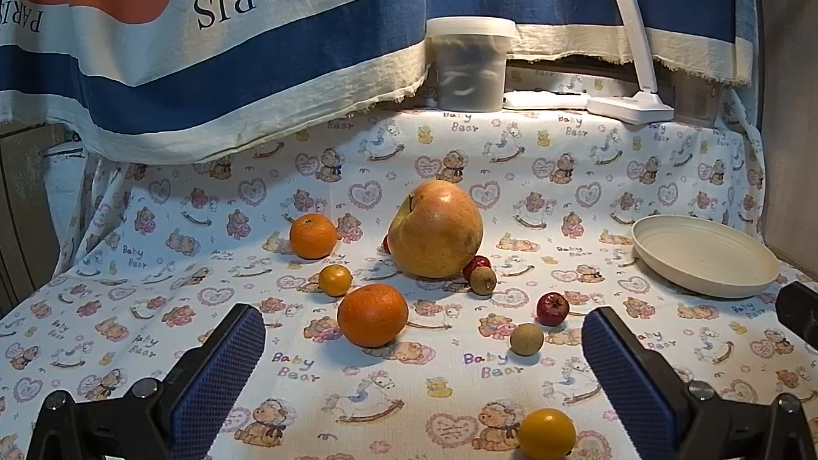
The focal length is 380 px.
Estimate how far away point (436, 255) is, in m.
0.31
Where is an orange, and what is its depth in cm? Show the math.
Location: (372, 315)
Edge pixels: (341, 330), (406, 300)
Apparent size = √((406 - 341)² + (330 - 300)²) = 72 px
True size ≈ 4.9 cm
Distance = focal length × true size / apparent size = 380 × 4.9 / 72 = 25.9 cm
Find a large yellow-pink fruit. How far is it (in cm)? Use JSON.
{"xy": [436, 230], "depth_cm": 30.4}
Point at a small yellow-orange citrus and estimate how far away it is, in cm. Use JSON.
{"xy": [546, 434], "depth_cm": 15.0}
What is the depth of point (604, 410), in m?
0.18
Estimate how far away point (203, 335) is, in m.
0.25
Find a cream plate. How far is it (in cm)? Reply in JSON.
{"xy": [707, 259], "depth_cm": 34.2}
